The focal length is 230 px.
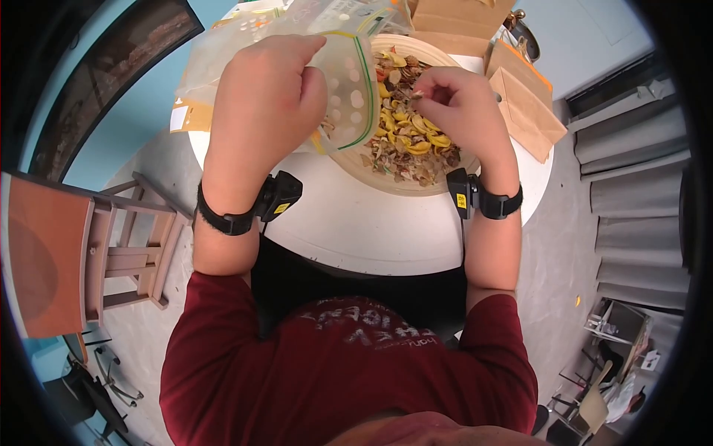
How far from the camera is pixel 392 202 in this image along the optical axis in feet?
1.118

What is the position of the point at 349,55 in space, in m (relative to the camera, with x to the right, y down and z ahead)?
(0.002, -0.177, 0.205)

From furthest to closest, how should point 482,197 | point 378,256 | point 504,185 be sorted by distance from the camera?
point 378,256
point 482,197
point 504,185

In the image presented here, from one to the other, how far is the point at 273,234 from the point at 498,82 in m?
0.480

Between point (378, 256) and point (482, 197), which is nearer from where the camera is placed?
point (482, 197)

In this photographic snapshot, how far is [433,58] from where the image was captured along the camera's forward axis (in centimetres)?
31.5

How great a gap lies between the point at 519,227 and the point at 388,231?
19.6 centimetres

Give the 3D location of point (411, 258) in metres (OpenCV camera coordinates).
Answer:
(0.097, 0.063, 0.339)

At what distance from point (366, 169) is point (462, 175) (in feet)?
0.417

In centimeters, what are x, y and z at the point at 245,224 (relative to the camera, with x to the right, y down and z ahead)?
(-9.9, 0.7, 20.4)

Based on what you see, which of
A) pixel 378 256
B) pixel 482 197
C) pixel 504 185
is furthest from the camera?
pixel 378 256

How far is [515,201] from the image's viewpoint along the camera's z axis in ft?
0.715

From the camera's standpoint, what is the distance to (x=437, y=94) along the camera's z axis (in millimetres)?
239

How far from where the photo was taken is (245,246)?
0.279m

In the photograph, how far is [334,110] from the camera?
26.2 cm

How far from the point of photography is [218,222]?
18.4 cm

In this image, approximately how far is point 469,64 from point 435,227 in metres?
0.375

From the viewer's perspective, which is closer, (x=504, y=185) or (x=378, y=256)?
(x=504, y=185)

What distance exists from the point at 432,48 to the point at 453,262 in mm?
379

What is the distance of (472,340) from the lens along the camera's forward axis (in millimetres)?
241

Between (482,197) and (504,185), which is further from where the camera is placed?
(482,197)

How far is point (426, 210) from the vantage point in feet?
1.124

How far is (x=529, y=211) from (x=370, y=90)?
388mm
